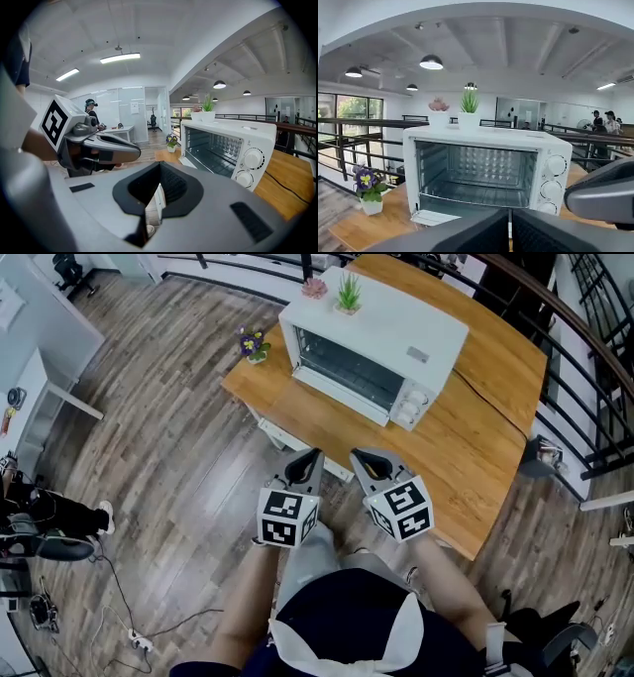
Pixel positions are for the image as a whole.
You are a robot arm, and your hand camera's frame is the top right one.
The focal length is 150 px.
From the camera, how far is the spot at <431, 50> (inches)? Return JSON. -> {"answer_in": 185.6}
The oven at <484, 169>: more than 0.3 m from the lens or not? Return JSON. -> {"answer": true}
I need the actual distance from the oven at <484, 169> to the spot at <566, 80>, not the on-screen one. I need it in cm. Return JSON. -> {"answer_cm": 628.1}
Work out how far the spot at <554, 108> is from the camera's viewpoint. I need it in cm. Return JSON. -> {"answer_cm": 545.5}
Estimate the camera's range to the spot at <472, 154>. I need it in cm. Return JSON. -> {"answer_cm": 60.7}
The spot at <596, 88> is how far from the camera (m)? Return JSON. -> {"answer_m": 4.889}
